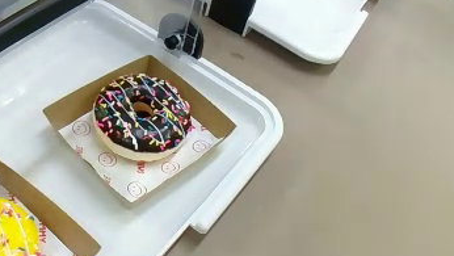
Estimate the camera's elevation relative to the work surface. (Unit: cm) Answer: 37.9
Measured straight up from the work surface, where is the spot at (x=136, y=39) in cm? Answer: 2.2
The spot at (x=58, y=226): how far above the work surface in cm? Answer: 2.4
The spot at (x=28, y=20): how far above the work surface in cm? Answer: 20.3
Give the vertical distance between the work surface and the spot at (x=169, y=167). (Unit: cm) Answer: 1.9
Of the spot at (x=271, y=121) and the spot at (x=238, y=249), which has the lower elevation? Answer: spot at (x=238, y=249)
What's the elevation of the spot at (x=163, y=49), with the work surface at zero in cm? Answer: 2.7
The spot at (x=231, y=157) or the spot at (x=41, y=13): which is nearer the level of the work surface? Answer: spot at (x=231, y=157)
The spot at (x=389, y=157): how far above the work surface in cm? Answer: 0.0
